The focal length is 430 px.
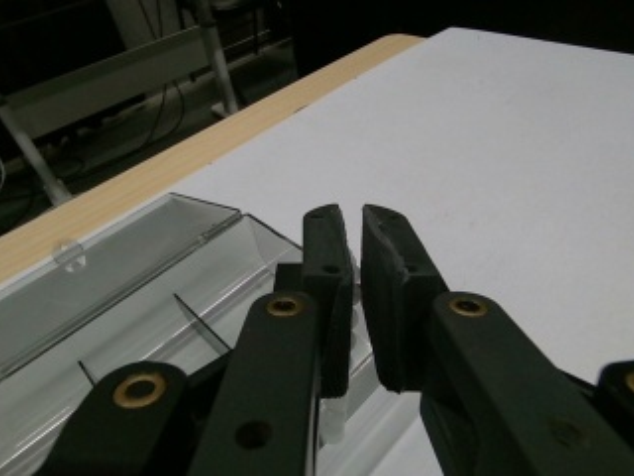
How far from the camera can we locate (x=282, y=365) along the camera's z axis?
6.1cm

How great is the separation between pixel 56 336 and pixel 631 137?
0.43 m

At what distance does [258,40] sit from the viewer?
2.58 meters

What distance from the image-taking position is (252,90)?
7.169 ft

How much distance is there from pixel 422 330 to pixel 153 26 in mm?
2368

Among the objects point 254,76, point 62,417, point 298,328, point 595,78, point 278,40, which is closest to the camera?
point 298,328

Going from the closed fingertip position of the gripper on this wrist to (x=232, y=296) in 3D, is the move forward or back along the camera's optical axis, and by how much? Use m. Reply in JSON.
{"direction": "forward", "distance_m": 0.157}

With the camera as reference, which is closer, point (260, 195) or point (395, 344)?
point (395, 344)

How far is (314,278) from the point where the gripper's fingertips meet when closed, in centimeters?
3.1

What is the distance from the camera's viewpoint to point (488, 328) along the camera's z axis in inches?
2.70

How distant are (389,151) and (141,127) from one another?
178.5 centimetres

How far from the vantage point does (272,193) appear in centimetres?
35.0

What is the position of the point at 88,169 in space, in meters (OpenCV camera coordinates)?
(-0.911, -0.272, 1.714)

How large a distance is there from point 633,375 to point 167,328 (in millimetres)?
238

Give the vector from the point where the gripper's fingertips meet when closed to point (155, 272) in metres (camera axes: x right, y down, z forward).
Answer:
(-0.101, 0.017, 0.129)

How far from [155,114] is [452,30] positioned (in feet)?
5.62

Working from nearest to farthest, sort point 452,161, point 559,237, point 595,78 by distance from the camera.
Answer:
1. point 559,237
2. point 452,161
3. point 595,78

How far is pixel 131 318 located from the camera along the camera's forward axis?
24.0cm

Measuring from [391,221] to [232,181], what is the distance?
0.29 meters

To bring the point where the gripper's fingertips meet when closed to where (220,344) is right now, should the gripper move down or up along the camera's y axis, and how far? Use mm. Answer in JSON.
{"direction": "down", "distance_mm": 53}

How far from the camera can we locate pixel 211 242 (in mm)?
259

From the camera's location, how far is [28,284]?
1.018 ft

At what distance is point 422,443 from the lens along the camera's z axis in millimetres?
196

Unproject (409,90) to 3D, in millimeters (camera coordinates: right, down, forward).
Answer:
(97, -156, 452)

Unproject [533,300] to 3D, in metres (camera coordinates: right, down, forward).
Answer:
(0.124, 0.036, 0.244)

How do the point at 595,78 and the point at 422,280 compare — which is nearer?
the point at 422,280

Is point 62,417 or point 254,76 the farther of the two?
point 254,76
